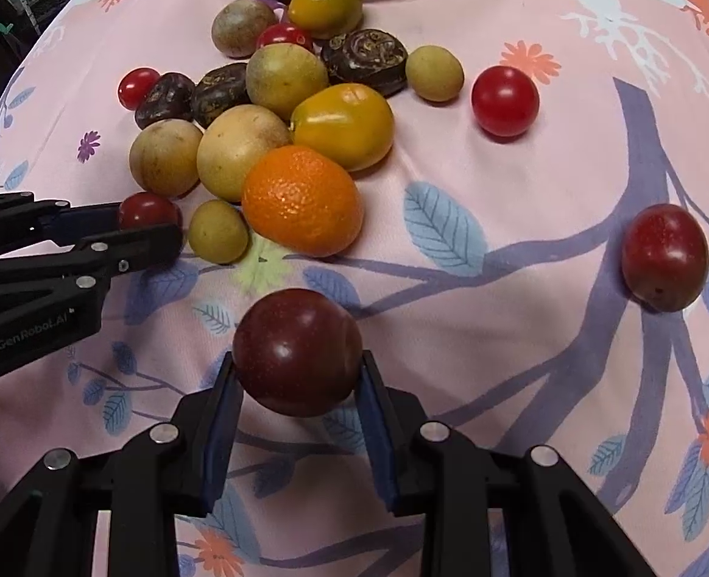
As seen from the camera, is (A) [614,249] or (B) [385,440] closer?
(B) [385,440]

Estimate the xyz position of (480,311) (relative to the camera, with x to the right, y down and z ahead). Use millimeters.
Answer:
(48, 9, 135)

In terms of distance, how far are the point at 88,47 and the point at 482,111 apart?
37.1cm

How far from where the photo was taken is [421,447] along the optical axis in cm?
7.5

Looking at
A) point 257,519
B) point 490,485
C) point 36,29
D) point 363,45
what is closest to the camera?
point 490,485

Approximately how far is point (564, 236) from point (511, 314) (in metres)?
0.040

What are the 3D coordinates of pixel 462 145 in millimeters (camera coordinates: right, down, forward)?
(49, -61, 151)

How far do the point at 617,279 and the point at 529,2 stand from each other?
0.173 meters

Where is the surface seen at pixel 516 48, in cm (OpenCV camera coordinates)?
(9.2, -12.4, 15.6)

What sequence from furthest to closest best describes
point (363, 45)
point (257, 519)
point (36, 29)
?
point (36, 29) → point (363, 45) → point (257, 519)

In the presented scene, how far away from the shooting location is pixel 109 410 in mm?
149

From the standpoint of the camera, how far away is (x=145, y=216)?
6.01 inches

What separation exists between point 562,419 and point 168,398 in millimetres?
162

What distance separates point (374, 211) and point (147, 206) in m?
0.106

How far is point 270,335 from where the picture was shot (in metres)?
0.097

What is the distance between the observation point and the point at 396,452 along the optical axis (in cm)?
7.4

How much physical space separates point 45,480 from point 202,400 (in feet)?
0.145

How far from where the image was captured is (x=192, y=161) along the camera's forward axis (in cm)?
15.8

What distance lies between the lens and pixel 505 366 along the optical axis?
0.422 feet

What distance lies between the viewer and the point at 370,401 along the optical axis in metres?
0.094

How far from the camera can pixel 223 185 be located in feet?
0.482

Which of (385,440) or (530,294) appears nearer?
(385,440)
